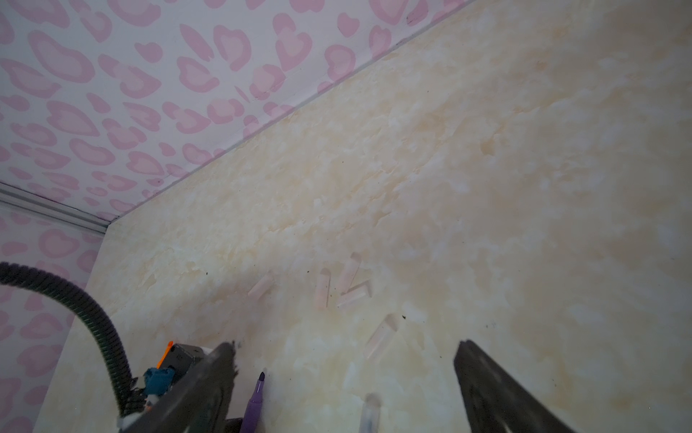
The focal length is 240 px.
**Question:** how far left right up down to get on the purple pen
Roughly is fine.
**Answer:** 0.10 meters to the left; 0.21 meters down

**Question:** Report the distance the purple pen lies ahead of the fingertips along the gripper's heading. Roughly is fine.
**Answer:** Around 0.09 meters

